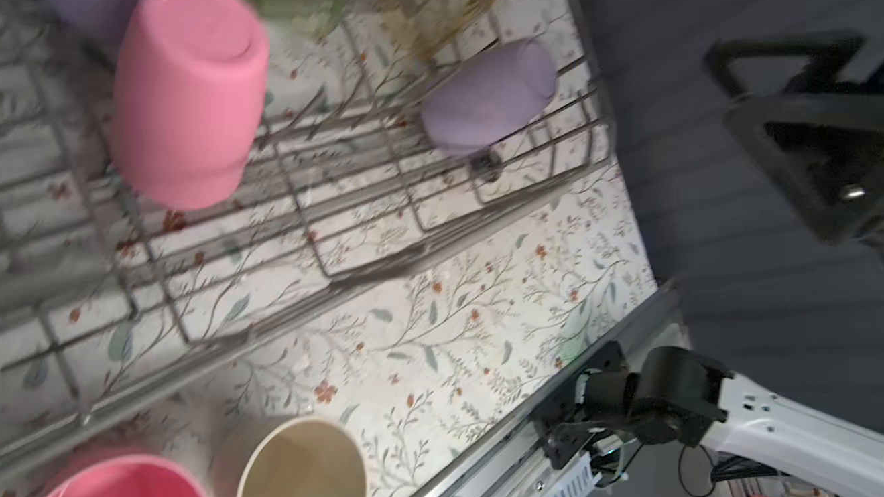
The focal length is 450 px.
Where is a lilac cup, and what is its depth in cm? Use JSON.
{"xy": [486, 102], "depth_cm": 37.6}
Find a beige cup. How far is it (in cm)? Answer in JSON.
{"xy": [289, 465], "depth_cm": 31.7}
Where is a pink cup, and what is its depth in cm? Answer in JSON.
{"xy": [195, 46], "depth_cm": 20.9}
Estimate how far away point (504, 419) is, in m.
0.484
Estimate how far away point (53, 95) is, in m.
0.293
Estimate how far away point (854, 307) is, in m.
0.586
